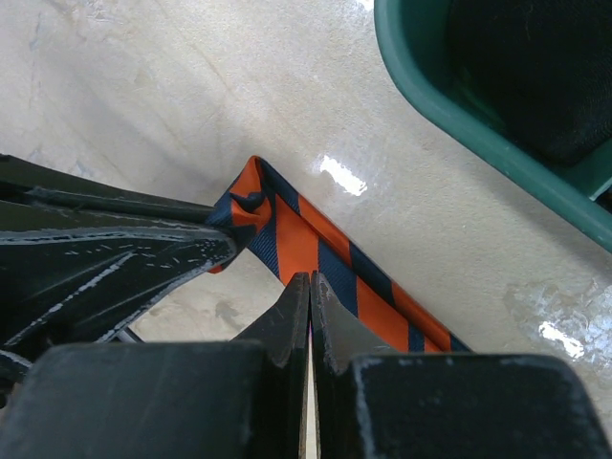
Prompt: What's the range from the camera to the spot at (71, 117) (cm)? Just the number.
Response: 23.8

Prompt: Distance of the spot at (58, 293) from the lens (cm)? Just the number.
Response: 12.5

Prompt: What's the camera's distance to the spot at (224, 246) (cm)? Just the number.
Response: 14.7

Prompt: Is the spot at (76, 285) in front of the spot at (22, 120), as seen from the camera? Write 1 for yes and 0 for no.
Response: 1

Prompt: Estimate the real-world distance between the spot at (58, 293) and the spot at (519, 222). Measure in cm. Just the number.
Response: 17.3

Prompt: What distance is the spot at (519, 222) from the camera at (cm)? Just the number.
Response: 15.2

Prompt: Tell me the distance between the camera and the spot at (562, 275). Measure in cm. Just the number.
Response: 15.0

